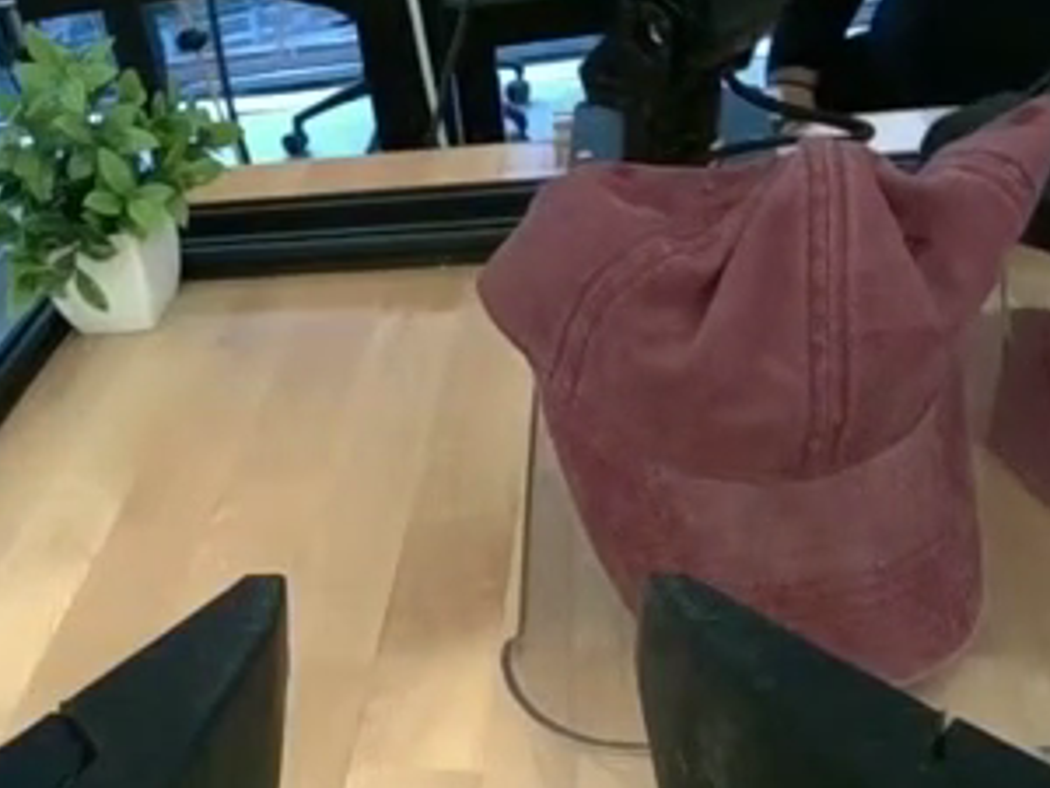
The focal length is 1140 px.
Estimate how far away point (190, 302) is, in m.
0.723
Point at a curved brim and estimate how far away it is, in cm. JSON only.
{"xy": [841, 551], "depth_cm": 34.0}
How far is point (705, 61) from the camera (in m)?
0.513
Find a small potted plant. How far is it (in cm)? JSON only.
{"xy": [96, 159], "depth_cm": 61.1}
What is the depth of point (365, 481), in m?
0.544
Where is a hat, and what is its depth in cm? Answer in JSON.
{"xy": [733, 306], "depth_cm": 30.6}
